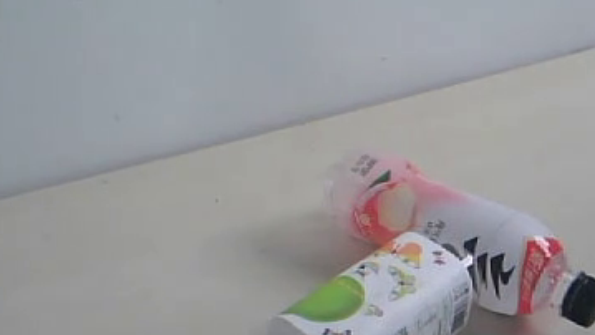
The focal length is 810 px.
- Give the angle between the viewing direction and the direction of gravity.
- around 57°
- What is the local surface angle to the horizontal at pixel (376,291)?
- around 4°
